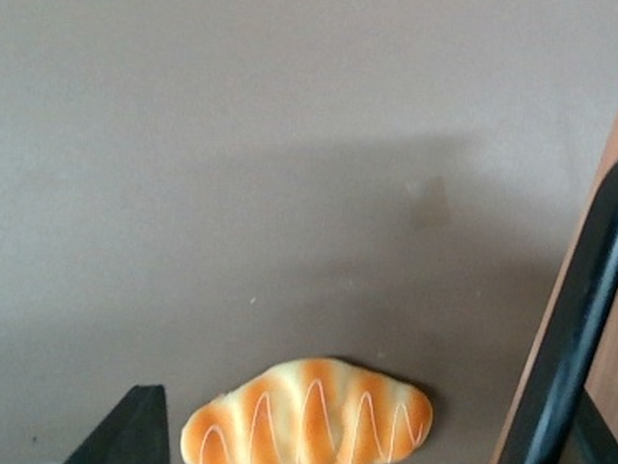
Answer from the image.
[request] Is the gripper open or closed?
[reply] It can't be told for sure, as the jaws are not clearly both in view.
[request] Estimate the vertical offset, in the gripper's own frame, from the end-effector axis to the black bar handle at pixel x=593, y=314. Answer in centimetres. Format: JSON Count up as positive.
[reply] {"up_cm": 3.1}
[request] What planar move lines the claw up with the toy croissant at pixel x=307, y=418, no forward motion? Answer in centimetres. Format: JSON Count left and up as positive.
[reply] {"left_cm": 3.5, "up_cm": -11.1}
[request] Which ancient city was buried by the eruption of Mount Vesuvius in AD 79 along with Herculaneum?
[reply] Pompeii was buried by that eruption.
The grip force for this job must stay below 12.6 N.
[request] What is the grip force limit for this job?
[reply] 12.6 N
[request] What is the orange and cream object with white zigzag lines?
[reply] It looks like a toy croissant or bread roll.
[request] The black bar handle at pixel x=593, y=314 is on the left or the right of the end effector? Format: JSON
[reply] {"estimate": "right"}
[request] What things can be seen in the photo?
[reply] toy bread, black bar, dark angular piece, grey-brown surface, wood-look edge
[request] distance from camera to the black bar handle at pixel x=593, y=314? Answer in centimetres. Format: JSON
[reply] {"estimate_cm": 11.6}
